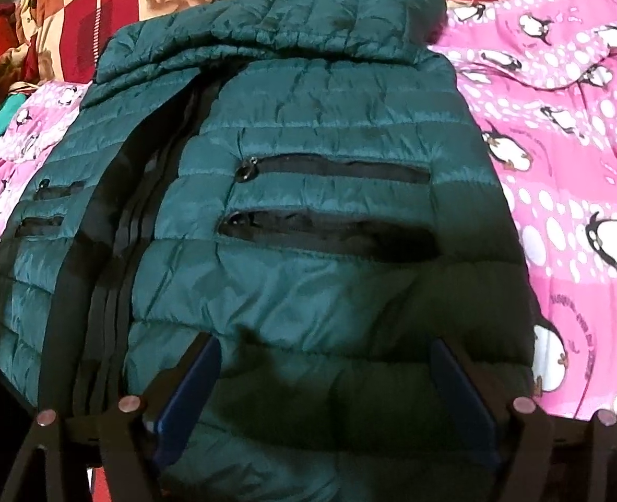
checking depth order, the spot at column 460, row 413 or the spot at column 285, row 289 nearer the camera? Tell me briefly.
The spot at column 460, row 413.
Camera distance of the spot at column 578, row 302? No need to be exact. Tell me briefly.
About 6 inches.
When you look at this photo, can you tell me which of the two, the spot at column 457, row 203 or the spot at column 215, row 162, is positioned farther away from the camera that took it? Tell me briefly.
The spot at column 215, row 162 is the farther one.
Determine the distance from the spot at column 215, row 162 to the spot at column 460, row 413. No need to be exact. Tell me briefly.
Estimated: 7 inches.
